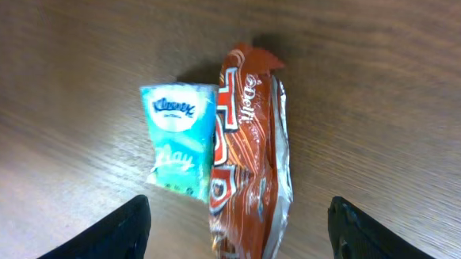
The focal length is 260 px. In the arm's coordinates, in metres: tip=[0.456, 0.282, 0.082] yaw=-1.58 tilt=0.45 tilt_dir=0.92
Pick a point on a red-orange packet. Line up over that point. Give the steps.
Red-orange packet: pixel (251, 191)
Spot straight below the gripper: (272, 163)
Error right in the image ≈ -0.010 m
Error up in the image ≈ -0.016 m
Image right, in the arm's axes = (cos(yaw), sin(yaw)) = (cos(-1.58), sin(-1.58)) = (-0.009, -1.000)
Image up, in the arm's axes = (-sin(yaw), cos(yaw)) = (1.000, -0.009)
Move = error right × image right + error up × image up = -0.010 × (-0.009, -1.000) + (-0.016) × (1.000, -0.009) = (-0.016, 0.010) m
Target = tip + move = (0.456, 0.282) + (-0.016, 0.010) = (0.440, 0.292) m
Distance to move = √((-0.016)² + 0.010²) = 0.019 m
Lined up before the move (within 0.02 m)? 0.019 < 0.02, so yes
